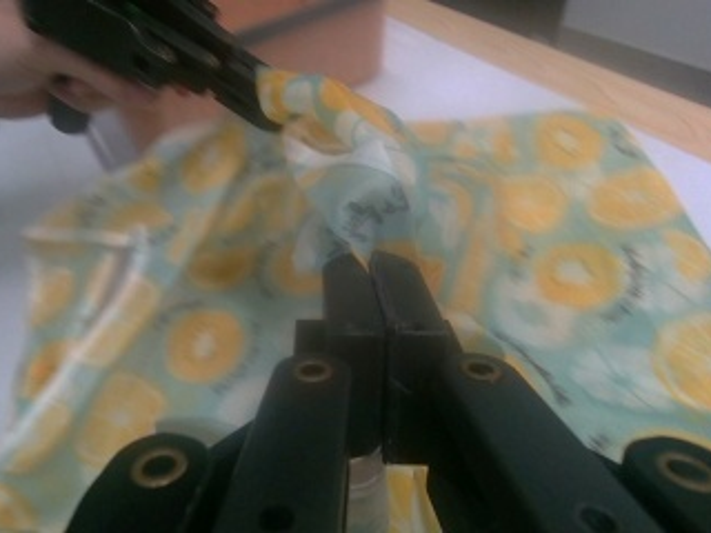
The point at (214, 58) — depth?
Answer:
Approx. 22.9 cm
The point at (109, 27) — depth?
Answer:
Approx. 19.9 cm
The point at (629, 336) — depth?
Answer:
Approx. 24.0 cm
The point at (103, 245) — depth?
Answer:
Approx. 30.0 cm
